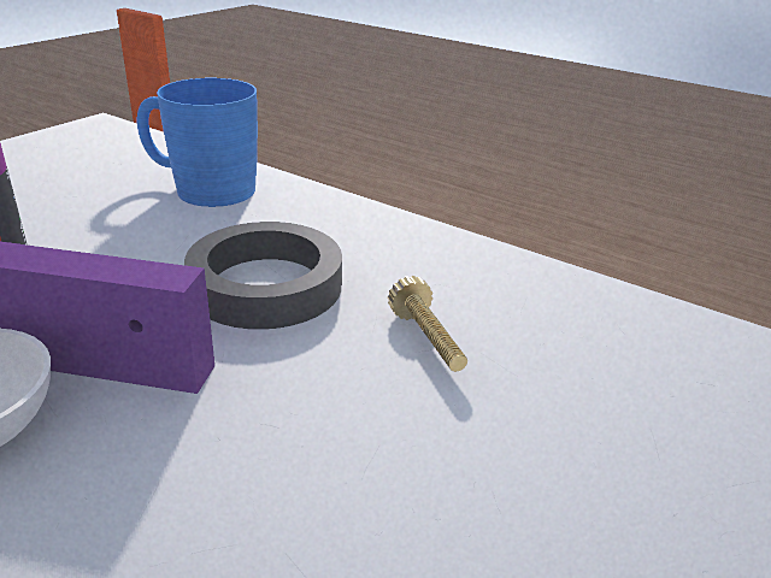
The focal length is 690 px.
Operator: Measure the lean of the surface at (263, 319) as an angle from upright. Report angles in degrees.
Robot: ~0°
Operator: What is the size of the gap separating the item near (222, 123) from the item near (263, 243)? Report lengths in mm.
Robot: ~83mm
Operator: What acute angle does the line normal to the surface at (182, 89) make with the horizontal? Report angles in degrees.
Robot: ~1°
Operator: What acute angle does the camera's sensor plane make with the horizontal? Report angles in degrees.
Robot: ~58°
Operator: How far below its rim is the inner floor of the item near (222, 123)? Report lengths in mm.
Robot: ~81mm
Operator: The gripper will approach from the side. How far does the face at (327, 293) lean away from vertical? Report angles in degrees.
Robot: ~0°
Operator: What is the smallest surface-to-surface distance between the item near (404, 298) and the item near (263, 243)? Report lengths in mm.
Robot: ~37mm
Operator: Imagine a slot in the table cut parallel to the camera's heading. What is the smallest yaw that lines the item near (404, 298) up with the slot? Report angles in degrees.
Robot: ~22°
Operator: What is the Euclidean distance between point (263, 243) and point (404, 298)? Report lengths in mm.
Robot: ~127mm
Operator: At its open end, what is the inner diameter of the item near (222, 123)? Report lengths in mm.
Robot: ~77mm
